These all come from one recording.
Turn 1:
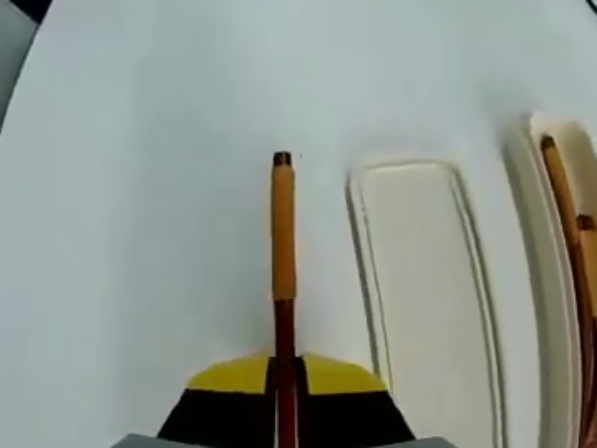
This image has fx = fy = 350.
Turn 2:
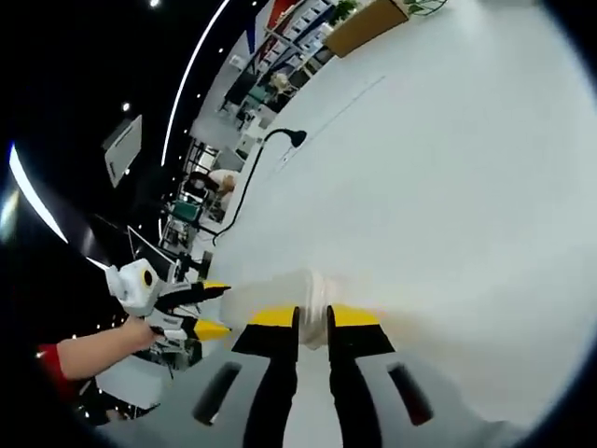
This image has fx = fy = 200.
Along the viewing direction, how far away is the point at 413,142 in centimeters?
approximately 14.6 centimeters
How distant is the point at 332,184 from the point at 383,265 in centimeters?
approximately 11.8 centimeters
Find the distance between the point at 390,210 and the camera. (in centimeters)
approximately 14.1 centimeters
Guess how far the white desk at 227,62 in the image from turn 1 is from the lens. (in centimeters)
approximately 16.6 centimeters
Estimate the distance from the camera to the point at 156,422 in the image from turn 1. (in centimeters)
approximately 11.2 centimeters
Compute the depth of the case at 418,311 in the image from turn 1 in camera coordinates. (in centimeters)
approximately 13.2 centimeters
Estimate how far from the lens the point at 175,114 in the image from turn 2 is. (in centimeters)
approximately 382.6 centimeters
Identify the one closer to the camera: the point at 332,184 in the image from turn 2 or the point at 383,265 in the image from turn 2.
the point at 383,265 in the image from turn 2
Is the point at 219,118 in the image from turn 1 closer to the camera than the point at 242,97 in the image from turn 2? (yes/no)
yes
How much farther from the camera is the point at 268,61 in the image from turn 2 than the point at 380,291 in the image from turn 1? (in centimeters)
407.9 centimeters
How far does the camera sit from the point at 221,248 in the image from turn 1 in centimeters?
approximately 13.6 centimeters
